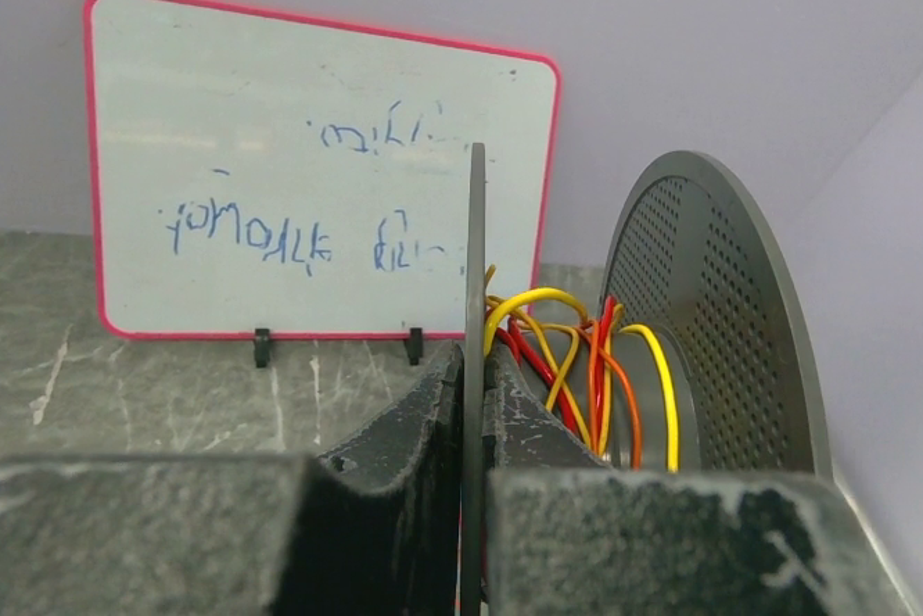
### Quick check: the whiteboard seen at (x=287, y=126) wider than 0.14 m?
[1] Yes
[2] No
1

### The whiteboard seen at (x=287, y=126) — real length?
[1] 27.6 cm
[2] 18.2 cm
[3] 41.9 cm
3

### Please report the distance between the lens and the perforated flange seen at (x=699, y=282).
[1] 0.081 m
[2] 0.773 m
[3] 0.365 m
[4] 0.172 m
4

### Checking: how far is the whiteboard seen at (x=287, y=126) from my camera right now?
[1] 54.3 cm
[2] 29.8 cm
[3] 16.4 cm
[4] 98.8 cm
1

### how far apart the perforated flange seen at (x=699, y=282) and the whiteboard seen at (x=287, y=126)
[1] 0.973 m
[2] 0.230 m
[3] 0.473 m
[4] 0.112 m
3

